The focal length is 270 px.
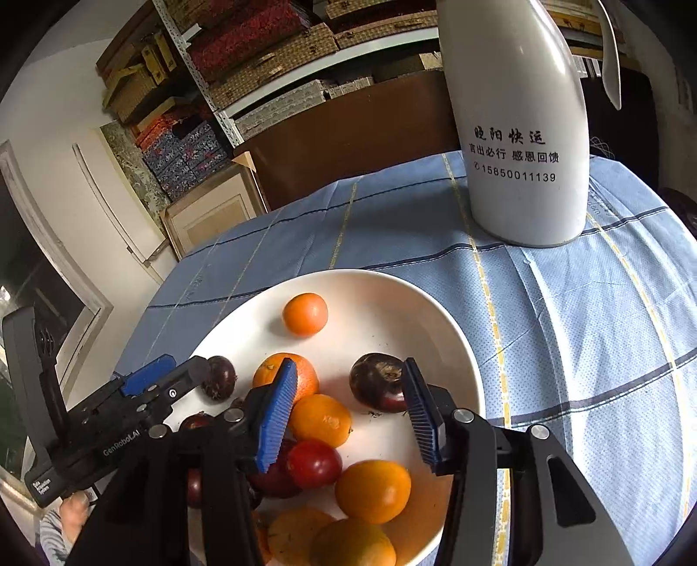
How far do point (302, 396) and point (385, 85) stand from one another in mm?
998

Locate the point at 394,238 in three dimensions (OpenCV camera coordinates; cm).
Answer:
(5.0, -6.6, 29.7)

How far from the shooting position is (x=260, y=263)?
0.381 m

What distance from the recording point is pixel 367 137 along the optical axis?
0.869 m

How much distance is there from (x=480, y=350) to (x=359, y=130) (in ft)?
3.112

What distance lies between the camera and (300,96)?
0.819 meters

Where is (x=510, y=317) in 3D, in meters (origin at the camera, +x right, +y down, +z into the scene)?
(0.121, 0.016, 0.176)

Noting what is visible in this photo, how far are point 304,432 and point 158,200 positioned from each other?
1.606m

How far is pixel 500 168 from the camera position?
0.600ft

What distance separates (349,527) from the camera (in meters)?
0.080

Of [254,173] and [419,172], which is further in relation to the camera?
[254,173]

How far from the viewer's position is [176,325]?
36.5cm

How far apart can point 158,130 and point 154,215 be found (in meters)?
0.478

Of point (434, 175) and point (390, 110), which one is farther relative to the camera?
point (390, 110)

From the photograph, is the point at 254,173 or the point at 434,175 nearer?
the point at 434,175

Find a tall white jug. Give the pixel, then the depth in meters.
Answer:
[519, 131], 0.146 meters

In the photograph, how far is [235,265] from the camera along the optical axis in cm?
41.2

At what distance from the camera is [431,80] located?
0.680 metres

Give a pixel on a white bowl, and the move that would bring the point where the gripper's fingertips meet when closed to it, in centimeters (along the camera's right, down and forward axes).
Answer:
[436, 314], offset (5.4, -2.5, 3.8)
